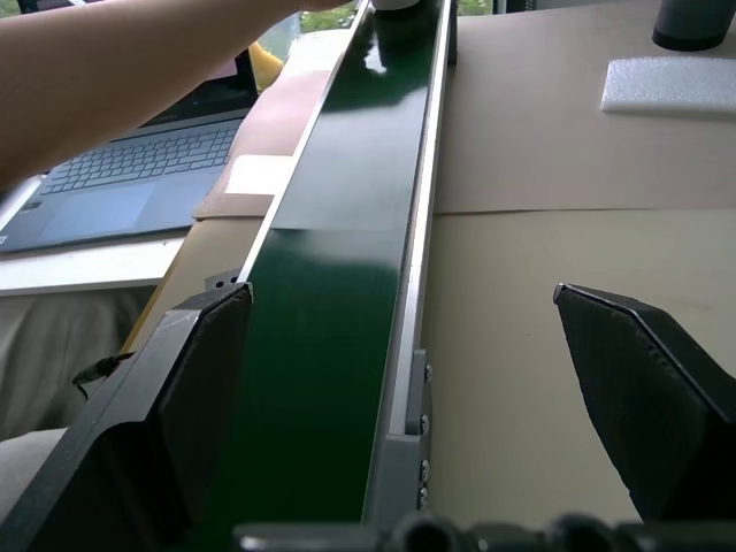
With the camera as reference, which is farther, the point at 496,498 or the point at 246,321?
the point at 496,498

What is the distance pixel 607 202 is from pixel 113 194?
0.53 m

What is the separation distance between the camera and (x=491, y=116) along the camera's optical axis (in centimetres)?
41.2

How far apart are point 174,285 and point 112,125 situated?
0.368ft

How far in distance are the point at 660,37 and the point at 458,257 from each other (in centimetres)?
34.8

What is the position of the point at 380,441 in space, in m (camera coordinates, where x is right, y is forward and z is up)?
(0.004, 0.161, -0.058)

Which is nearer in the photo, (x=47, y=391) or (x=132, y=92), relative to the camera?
(x=132, y=92)

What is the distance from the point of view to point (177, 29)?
0.881 feet

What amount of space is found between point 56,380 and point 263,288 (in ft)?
1.44

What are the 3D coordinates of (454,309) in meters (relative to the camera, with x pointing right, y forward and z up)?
(0.053, 0.277, -0.020)

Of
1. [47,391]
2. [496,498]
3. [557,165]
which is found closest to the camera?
[496,498]

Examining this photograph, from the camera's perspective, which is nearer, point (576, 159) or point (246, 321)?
point (246, 321)

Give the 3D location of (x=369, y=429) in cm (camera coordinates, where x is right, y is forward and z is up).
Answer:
(0.1, 16.5, -5.5)

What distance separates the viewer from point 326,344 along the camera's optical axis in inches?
7.58

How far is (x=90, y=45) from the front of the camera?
0.816ft

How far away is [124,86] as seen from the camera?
264 mm

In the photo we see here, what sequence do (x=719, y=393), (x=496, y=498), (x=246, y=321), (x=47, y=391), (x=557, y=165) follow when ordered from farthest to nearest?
(x=47, y=391) → (x=557, y=165) → (x=496, y=498) → (x=246, y=321) → (x=719, y=393)

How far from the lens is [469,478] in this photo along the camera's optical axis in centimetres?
21.1

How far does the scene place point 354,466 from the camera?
15.7 centimetres

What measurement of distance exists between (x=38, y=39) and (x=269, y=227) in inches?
6.15

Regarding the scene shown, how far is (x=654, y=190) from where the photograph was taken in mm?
316

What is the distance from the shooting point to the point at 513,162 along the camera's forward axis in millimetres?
362

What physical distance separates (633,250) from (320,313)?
208 mm
